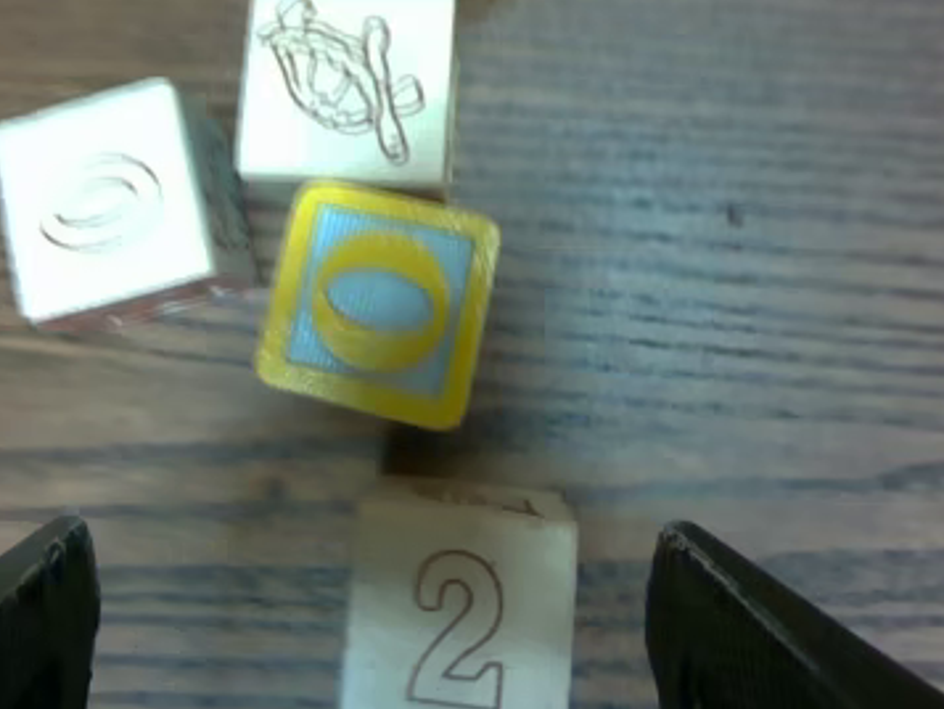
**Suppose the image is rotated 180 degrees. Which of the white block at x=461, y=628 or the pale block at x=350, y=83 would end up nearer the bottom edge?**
the pale block

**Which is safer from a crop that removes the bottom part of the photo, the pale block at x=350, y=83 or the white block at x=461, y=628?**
the pale block

